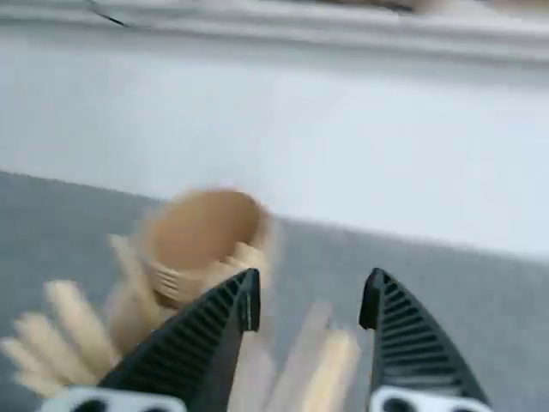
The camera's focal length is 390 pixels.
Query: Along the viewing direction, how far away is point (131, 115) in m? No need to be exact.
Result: 0.48 meters
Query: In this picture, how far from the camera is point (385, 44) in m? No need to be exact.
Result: 0.36 meters
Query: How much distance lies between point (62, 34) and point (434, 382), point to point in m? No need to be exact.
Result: 0.52 meters
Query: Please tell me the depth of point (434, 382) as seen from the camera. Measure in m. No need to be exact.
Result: 0.08 meters
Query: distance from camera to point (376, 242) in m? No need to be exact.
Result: 0.47 meters
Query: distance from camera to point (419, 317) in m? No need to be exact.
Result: 0.10 meters
